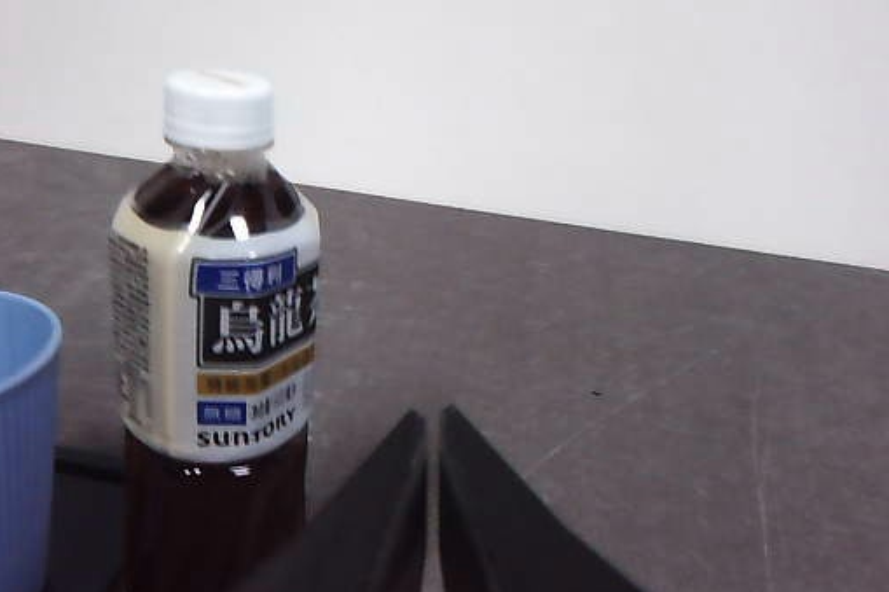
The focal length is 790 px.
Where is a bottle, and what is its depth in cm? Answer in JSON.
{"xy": [213, 248], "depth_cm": 21.4}
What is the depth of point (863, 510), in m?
0.41
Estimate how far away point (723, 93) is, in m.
0.67
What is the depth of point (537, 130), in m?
0.70
